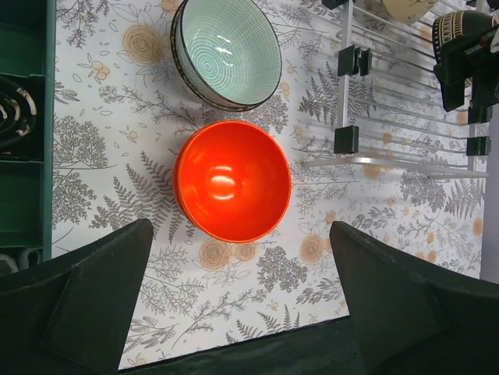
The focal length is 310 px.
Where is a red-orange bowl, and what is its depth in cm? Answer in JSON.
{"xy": [232, 177], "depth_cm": 32.9}
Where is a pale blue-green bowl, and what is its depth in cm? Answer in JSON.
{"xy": [226, 44], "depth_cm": 31.3}
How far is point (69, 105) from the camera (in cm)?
28.2
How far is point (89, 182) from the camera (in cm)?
29.2
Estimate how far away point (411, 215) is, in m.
0.54
